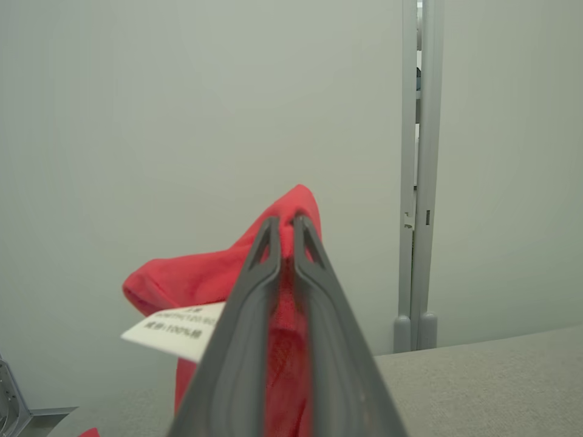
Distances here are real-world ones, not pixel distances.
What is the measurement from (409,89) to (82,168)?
673mm

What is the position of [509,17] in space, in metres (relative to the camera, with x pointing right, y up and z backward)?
(0.427, 0.394, -0.570)

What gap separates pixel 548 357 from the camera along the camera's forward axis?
41.7cm

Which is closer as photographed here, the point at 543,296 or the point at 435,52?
the point at 435,52

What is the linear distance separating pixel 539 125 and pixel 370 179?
1.239 ft

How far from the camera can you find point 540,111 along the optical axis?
62.7 cm

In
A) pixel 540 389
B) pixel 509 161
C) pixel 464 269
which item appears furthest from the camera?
pixel 464 269

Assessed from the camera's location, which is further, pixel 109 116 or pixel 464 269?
pixel 464 269

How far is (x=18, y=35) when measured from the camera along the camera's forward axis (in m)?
0.48

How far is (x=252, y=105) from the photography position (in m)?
0.57

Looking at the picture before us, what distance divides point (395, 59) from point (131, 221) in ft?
2.05

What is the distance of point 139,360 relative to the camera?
68.9 cm

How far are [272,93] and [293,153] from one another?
0.408 feet

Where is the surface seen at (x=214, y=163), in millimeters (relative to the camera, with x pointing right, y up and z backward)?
(-155, 111, -589)

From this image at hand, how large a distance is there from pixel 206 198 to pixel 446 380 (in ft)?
1.64

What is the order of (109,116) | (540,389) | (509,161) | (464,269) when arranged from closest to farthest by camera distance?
(540,389) < (109,116) < (509,161) < (464,269)

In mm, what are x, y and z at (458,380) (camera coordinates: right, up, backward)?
(212, -207, -389)

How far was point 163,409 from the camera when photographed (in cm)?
37.2

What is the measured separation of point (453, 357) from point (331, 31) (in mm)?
587

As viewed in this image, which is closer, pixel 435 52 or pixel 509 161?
pixel 435 52

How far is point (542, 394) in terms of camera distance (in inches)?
14.02

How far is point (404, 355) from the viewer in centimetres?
45.0

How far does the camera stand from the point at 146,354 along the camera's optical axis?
26.93 inches
